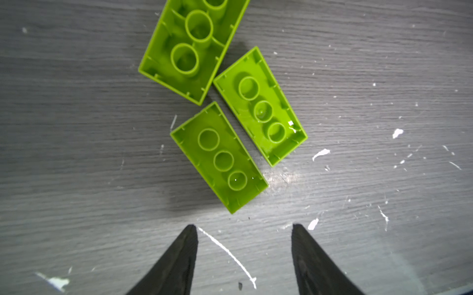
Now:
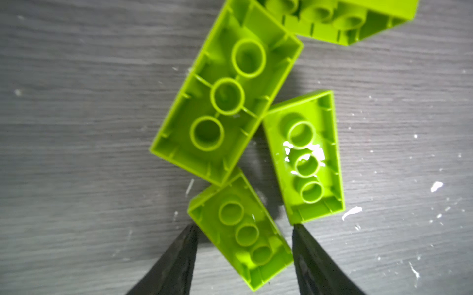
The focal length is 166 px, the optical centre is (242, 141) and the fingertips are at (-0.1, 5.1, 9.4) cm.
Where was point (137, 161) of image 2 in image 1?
[126, 96]
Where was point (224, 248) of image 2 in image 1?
[204, 172]
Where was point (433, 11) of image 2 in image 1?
out of view
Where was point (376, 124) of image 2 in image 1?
[337, 71]
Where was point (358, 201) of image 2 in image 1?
[326, 143]
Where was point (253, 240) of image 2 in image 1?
[229, 166]
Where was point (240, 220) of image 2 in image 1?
[217, 147]
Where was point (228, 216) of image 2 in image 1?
[206, 143]
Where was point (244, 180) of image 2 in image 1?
[217, 108]
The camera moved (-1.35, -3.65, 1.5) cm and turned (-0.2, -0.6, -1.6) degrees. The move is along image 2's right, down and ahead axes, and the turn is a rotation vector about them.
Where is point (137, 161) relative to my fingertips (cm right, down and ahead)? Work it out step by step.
Match in image 1: (126, 96)
Lens distortion: small
Corrected for the turn = (126, 96) rotated by (0.2, 0.6, 1.6) degrees = (130, 93)
Disparity in y = 93 - 161 = -68 px
Pixels from centre = 93 - 141 = -48 px
Depth = (focal length * move down - pixels from centre * move ahead) / disparity = (166 * (-3.65) - (-48) * 1.5) / (-68) = (-605.9 - (-72)) / (-68) = -533.9 / (-68) = 7.9 cm
Right of the camera = (x - centre x) * depth / focal length = (137 - 242) * 7.9 / 166 = -5.0 cm
Down from the camera = (y - centre y) * depth / focal length = (161 - 141) * 7.9 / 166 = 1.0 cm
Offset = (right, down, depth) - fingertips = (-5.0, 1.0, 7.9) - (-0.1, 5.1, 9.4) = (-4.9, -4.1, -1.5) cm
Between the fingers? no
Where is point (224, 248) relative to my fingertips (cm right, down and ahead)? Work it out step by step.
Match in image 1: (204, 172)
Lens distortion: small
Corrected for the turn = (204, 172) rotated by (0.2, 0.6, 1.6) degrees = (205, 170)
Disparity in y = 170 - 248 = -78 px
Pixels from centre = 170 - 141 = 29 px
Depth = (focal length * move down - pixels from centre * move ahead) / disparity = (166 * (-3.65) - 29 * 1.5) / (-78) = (-605.9 - 43.5) / (-78) = -649.4 / (-78) = 8.3 cm
Right of the camera ≈ -0.9 cm
Down from the camera ≈ 5.1 cm
Offset = (right, down, depth) - fingertips = (-0.9, 5.1, 8.3) - (-0.1, 5.1, 9.4) = (-0.8, 0.0, -1.1) cm
Between the fingers? yes
